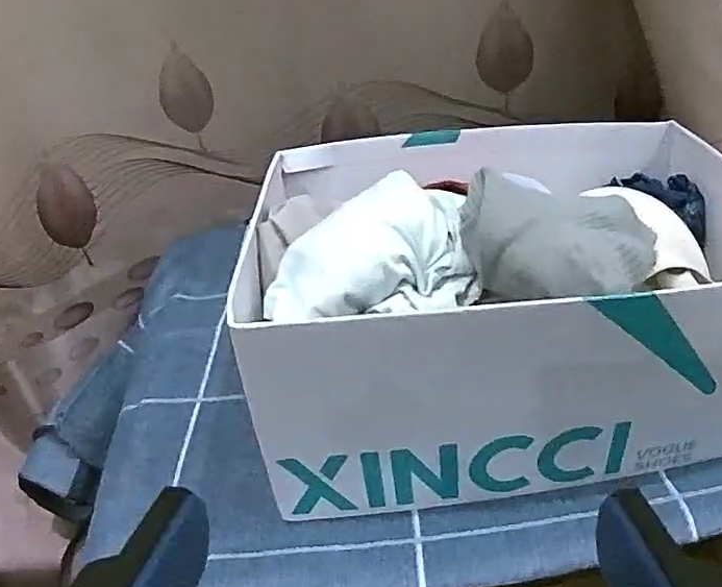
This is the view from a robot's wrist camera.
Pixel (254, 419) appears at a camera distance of 26.4 cm.
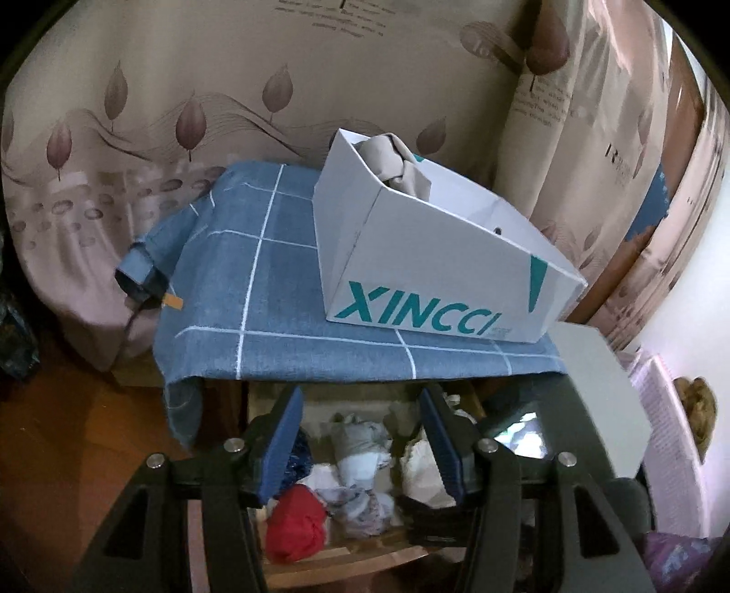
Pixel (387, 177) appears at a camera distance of 20.7 cm.
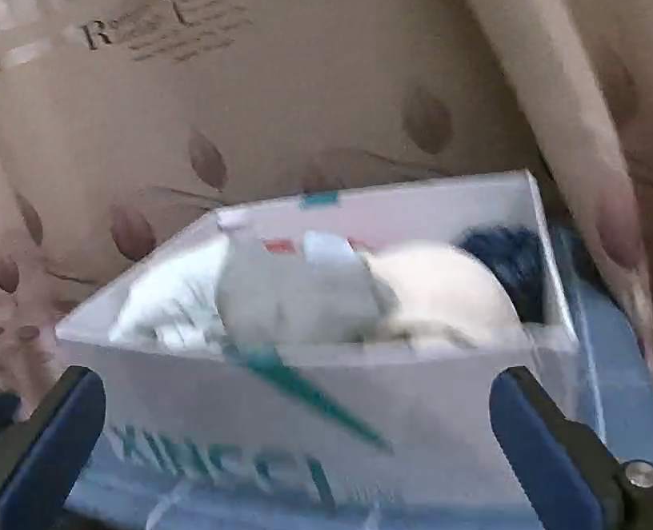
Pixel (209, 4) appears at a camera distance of 49.1 cm.
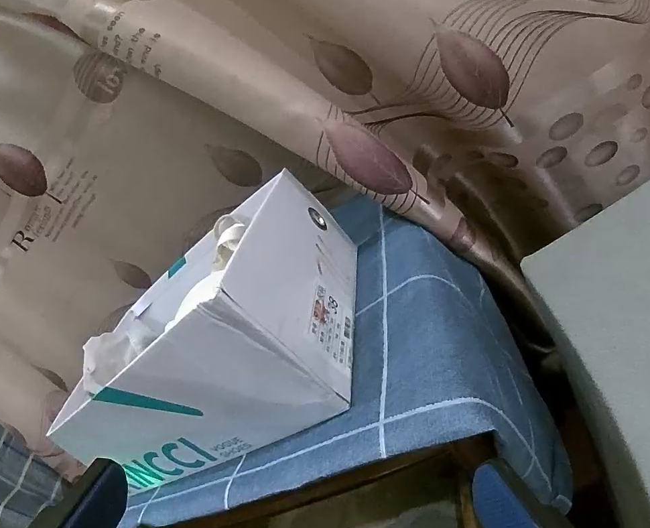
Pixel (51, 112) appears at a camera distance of 48.2 cm.
